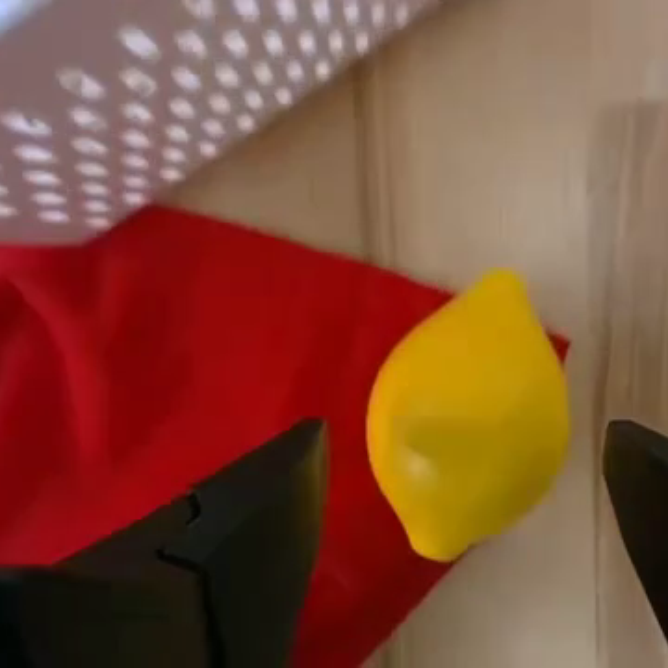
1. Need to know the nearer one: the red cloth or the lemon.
The lemon is closer to the camera.
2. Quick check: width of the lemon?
Just about 4.7 centimeters.
